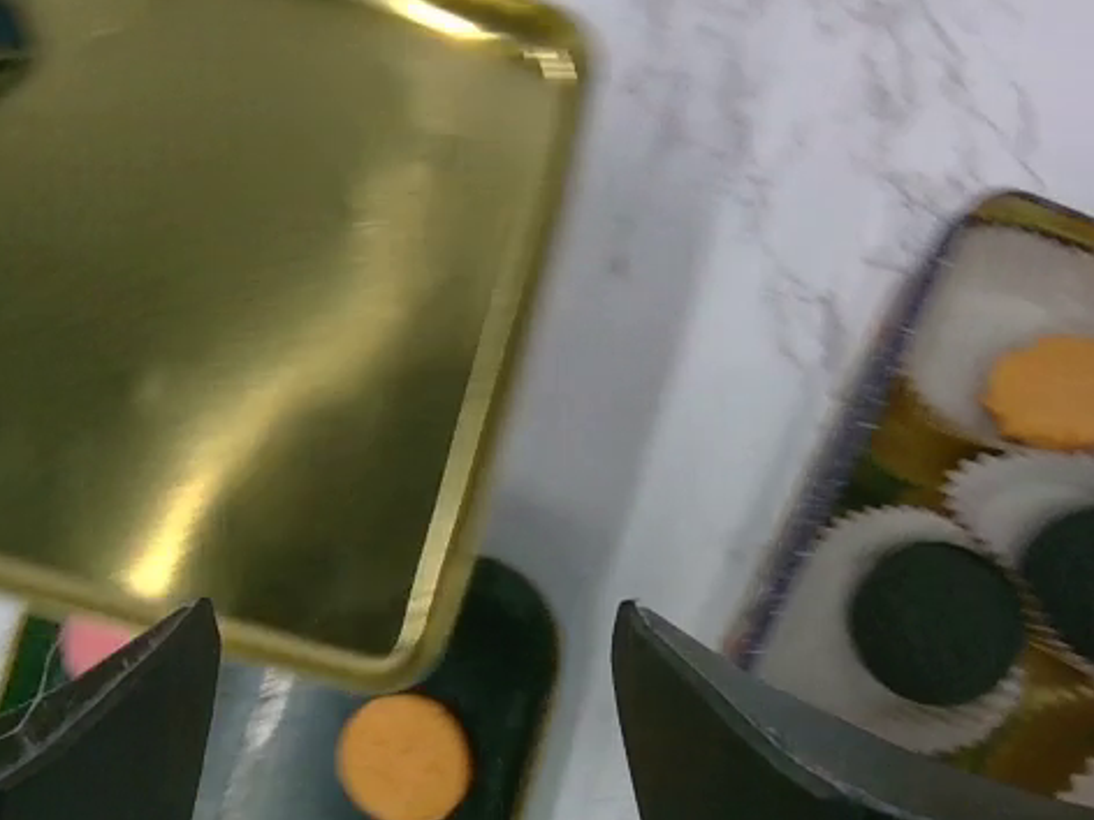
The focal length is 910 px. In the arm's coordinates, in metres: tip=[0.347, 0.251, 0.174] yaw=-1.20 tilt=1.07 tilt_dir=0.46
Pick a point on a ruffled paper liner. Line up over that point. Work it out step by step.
Ruffled paper liner: pixel (1007, 499)
Spot straight below the gripper: (492, 663)
Error right in the image ≈ 0.150 m
Error up in the image ≈ 0.044 m
Image right, in the arm's axes = (cos(yaw), sin(yaw)) = (cos(-1.20), sin(-1.20)) = (0.362, -0.932)
Image up, in the arm's axes = (-sin(yaw), cos(yaw)) = (0.932, 0.362)
Move = error right · image right + error up · image up = 0.150 · (0.362, -0.932) + 0.044 · (0.932, 0.362) = (0.095, -0.124) m
Target = tip + move = (0.347, 0.251) + (0.095, -0.124) = (0.442, 0.127) m
Distance to move = √(0.095² + (-0.124)²) = 0.156 m
Lined up before the move (within 0.02 m)? 0.156 ≥ 0.02, so no
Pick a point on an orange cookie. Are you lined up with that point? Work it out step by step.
Orange cookie: pixel (1067, 390)
Spot straight below the gripper: (492, 663)
Error right in the image ≈ 0.172 m
Error up in the image ≈ 0.076 m
Image right, in the arm's axes = (cos(yaw), sin(yaw)) = (cos(-1.20), sin(-1.20)) = (0.362, -0.932)
Image up, in the arm's axes = (-sin(yaw), cos(yaw)) = (0.932, 0.362)
Move = error right · image right + error up · image up = 0.172 · (0.362, -0.932) + 0.076 · (0.932, 0.362) = (0.133, -0.133) m
Target = tip + move = (0.347, 0.251) + (0.133, -0.133) = (0.480, 0.118) m
Distance to move = √(0.133² + (-0.133)²) = 0.188 m
Lined up (within 0.02 m)? 0.188 ≥ 0.02, so no
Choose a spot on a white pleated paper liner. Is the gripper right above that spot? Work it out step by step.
White pleated paper liner: pixel (810, 661)
Spot straight below the gripper: (492, 663)
Error right in the image ≈ 0.095 m
Error up in the image ≈ -0.001 m
Image right, in the arm's axes = (cos(yaw), sin(yaw)) = (cos(-1.20), sin(-1.20)) = (0.362, -0.932)
Image up, in the arm's axes = (-sin(yaw), cos(yaw)) = (0.932, 0.362)
Move = error right · image right + error up · image up = 0.095 · (0.362, -0.932) + (-0.001) · (0.932, 0.362) = (0.033, -0.089) m
Target = tip + move = (0.347, 0.251) + (0.033, -0.089) = (0.380, 0.162) m
Distance to move = √(0.033² + (-0.089)²) = 0.095 m
Lined up (within 0.02 m)? 0.095 ≥ 0.02, so no
